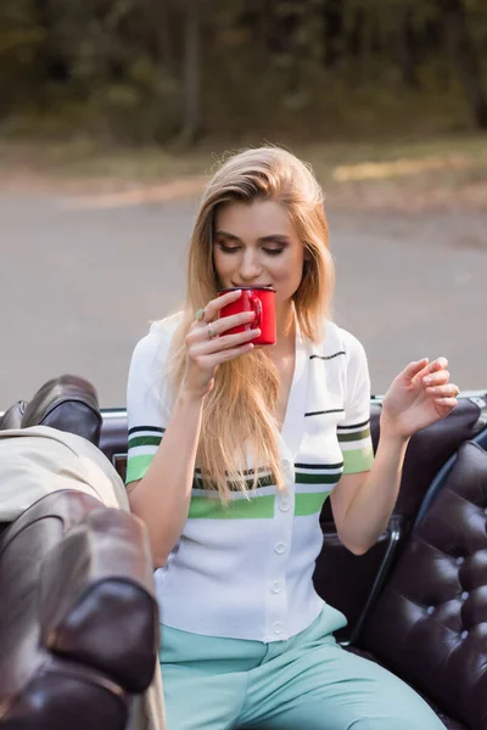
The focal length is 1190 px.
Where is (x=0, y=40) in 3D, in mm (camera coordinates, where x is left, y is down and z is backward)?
(4748, -6343, -23250)

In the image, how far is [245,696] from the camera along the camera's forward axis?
2074 mm

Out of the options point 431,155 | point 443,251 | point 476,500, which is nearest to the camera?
point 476,500

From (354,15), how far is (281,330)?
2105cm

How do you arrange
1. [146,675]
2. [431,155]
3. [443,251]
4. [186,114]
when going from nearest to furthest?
[146,675]
[443,251]
[431,155]
[186,114]

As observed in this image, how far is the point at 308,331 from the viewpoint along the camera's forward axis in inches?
90.6

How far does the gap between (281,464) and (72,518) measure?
0.66 metres

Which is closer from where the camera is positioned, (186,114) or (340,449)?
(340,449)

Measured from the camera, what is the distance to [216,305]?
1871 mm

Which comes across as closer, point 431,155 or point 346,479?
point 346,479

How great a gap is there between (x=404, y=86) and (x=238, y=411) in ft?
69.3

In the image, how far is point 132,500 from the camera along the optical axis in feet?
6.62

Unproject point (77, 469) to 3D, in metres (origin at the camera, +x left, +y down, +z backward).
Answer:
(0.25, 0.16, -1.82)

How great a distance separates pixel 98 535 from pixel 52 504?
0.22 metres

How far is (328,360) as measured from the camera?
2305mm

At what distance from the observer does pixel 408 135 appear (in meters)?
19.2

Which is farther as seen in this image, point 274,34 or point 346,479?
point 274,34

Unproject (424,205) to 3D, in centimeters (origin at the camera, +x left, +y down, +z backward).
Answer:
(-203, -180, -1334)

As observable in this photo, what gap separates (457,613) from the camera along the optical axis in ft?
8.17

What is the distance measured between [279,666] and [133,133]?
19033 mm

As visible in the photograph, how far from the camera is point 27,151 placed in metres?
20.2

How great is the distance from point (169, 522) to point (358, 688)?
0.45 m

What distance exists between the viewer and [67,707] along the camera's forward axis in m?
1.31
